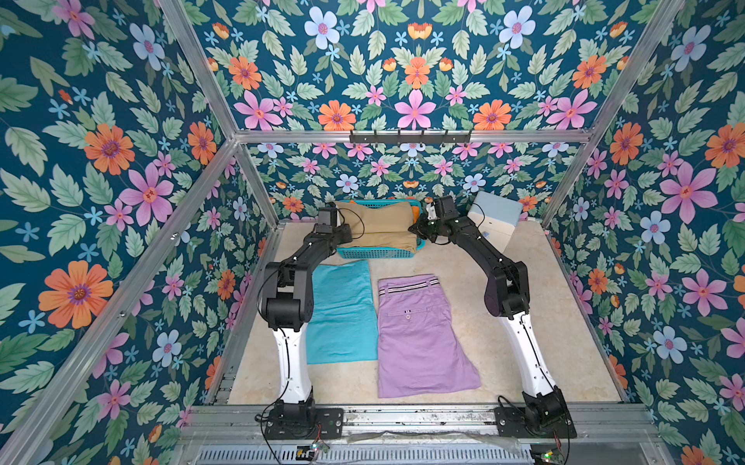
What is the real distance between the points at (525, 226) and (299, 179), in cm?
96.3
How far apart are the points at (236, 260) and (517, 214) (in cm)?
102.9
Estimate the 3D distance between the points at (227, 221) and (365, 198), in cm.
50.6
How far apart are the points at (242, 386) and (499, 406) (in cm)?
72.5
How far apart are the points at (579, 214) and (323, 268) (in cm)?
96.4
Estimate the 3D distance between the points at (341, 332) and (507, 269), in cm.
53.6
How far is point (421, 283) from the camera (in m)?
1.008
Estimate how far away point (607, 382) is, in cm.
82.3
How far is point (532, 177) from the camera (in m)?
1.110
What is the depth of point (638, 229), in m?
0.799
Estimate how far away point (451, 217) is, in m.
0.881
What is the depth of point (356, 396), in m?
0.798
